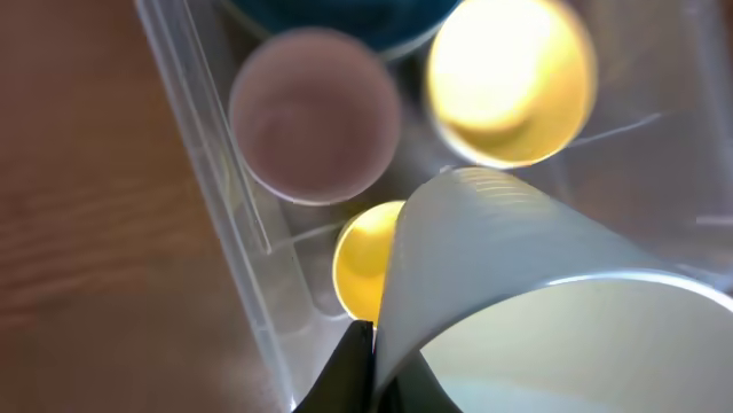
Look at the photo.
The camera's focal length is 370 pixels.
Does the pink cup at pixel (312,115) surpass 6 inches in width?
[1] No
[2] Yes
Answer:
1
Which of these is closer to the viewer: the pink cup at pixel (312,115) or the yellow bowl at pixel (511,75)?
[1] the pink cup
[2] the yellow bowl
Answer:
1
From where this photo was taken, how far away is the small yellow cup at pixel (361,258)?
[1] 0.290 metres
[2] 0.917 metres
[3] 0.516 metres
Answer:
1
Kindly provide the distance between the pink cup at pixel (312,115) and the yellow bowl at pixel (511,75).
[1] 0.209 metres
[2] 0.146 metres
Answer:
1
